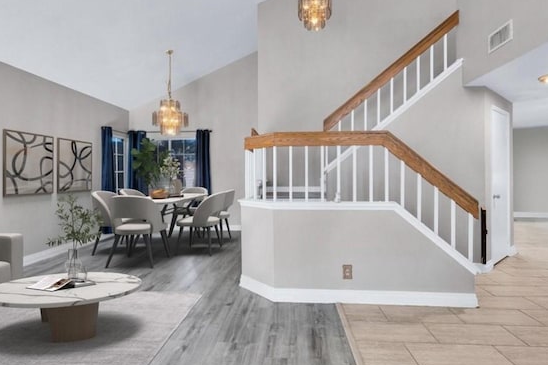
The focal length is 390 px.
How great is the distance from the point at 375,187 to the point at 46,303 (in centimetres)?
373

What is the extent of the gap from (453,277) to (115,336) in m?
2.84

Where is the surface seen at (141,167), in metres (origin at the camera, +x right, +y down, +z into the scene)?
(-2.68, -0.31, 7.93)

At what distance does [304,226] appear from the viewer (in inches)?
143

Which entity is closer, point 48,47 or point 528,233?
point 48,47

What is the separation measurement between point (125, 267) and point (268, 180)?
229 cm

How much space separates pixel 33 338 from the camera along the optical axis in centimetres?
277

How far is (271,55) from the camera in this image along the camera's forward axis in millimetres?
5910

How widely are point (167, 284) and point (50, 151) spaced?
2.93 metres

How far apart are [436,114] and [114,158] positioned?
5.96 meters

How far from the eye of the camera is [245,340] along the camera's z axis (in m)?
2.81

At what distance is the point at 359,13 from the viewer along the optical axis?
5.73 meters

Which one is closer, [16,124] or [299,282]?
[299,282]

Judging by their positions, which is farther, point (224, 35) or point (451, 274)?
point (224, 35)

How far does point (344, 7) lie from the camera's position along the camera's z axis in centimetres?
574

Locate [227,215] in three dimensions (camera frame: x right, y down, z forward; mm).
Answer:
(-807, 568, 6821)

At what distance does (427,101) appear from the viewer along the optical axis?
15.5ft

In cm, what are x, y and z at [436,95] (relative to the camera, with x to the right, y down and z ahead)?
(192, -103, 469)

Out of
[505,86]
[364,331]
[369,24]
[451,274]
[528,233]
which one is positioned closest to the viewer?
[364,331]

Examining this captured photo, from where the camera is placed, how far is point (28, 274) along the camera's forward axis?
4.56 metres

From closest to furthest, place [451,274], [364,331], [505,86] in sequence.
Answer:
[364,331] < [451,274] < [505,86]

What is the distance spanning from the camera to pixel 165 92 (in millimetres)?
8085

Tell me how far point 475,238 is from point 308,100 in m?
2.88
